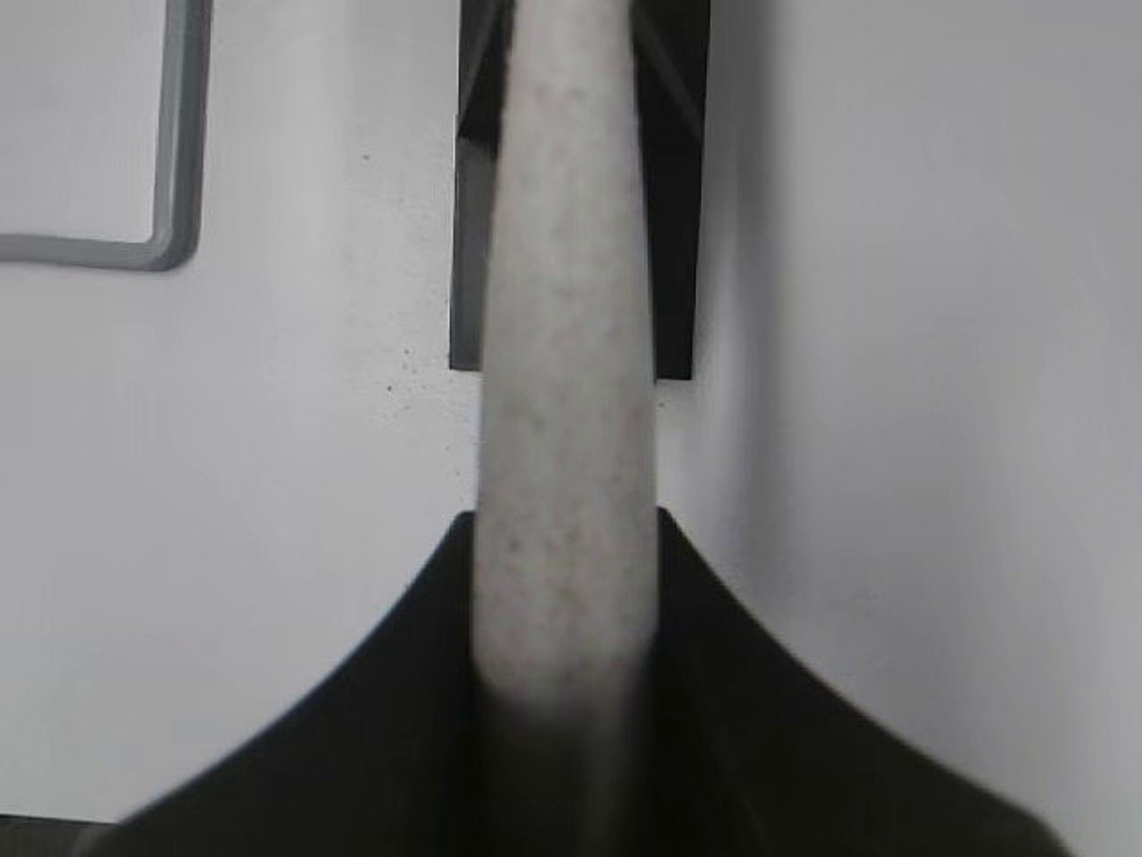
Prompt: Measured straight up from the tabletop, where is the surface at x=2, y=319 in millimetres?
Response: 0 mm

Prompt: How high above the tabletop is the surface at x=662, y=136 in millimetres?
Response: 16 mm

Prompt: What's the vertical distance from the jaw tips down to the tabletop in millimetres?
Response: 163 mm

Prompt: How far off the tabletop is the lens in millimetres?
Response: 283 mm

